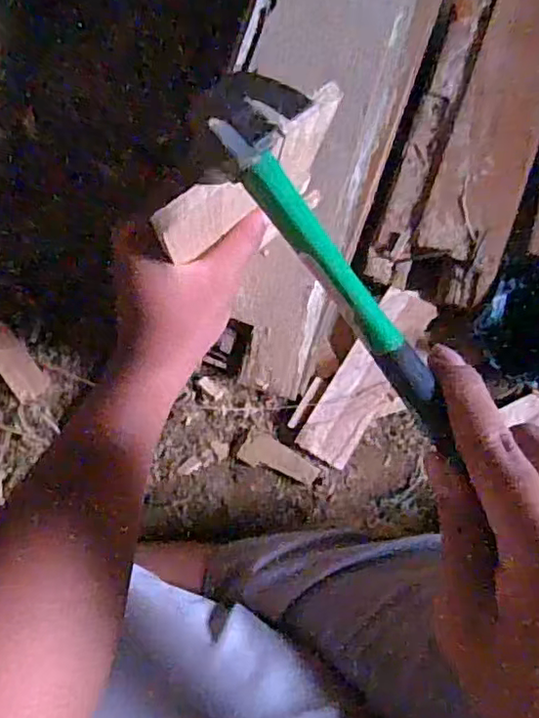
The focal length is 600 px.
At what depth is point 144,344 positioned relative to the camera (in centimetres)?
38.0

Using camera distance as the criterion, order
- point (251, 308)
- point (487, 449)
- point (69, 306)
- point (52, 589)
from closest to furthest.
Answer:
point (487, 449) → point (52, 589) → point (251, 308) → point (69, 306)

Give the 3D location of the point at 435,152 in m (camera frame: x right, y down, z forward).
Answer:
(0.176, -0.220, 0.631)

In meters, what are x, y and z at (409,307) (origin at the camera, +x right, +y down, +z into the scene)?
(0.146, -0.054, 0.621)

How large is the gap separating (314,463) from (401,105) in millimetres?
372

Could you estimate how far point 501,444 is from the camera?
22.4cm

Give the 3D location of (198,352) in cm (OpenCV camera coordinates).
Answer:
(-4.7, -0.5, 40.2)

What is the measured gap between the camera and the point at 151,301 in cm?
37.7

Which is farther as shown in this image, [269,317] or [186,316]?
[269,317]

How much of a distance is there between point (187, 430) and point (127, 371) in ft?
0.774

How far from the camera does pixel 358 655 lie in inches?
16.96

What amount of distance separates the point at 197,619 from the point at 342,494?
0.209 metres

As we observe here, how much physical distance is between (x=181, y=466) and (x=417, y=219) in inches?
13.87

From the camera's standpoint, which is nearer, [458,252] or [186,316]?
[186,316]

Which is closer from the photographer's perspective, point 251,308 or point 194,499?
point 251,308

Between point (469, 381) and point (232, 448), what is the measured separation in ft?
1.284

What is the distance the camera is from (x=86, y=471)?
0.366 metres

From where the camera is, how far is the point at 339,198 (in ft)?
1.683

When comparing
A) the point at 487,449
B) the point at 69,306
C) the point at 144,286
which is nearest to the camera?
the point at 487,449

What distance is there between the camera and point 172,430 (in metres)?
0.609

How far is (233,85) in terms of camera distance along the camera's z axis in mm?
507

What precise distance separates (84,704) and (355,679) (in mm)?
190

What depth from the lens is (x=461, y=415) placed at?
9.23 inches
